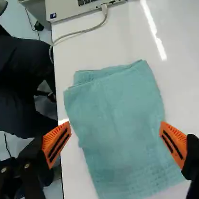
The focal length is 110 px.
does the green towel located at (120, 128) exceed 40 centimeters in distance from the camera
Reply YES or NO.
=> NO
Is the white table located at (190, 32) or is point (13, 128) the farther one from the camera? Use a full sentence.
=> Between the white table located at (190, 32) and point (13, 128), the object deeper in the scene is point (13, 128).
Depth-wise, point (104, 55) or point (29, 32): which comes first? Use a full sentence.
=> Measured from the camera, the closer of point (104, 55) and point (29, 32) is point (104, 55).
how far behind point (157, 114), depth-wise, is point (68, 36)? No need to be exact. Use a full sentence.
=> Depth-wise, point (68, 36) exceeds point (157, 114) by 11 centimeters.
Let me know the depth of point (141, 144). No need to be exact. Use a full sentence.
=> Point (141, 144) lies at roughly 19 centimeters from the camera.
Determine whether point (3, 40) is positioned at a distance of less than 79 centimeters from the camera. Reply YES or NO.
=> YES
